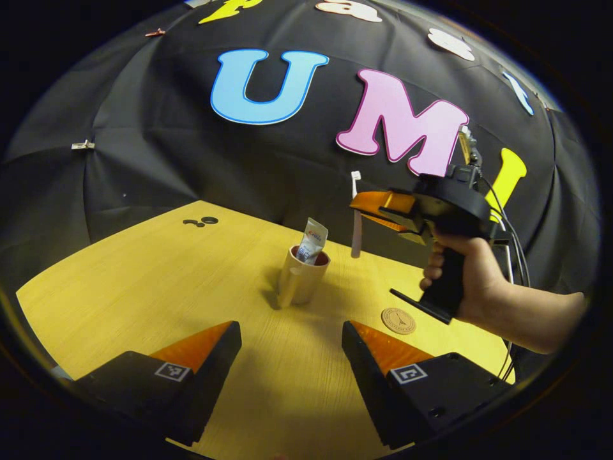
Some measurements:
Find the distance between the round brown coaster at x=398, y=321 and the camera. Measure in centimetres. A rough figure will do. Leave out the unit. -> 38
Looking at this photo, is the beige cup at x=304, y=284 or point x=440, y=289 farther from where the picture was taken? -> beige cup at x=304, y=284
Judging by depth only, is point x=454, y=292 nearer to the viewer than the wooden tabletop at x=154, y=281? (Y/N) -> Y
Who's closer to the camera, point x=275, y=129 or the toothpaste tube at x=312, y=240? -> toothpaste tube at x=312, y=240
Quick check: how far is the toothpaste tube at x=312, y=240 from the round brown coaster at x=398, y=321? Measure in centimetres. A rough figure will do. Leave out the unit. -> 29
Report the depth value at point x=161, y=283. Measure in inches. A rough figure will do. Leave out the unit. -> 12
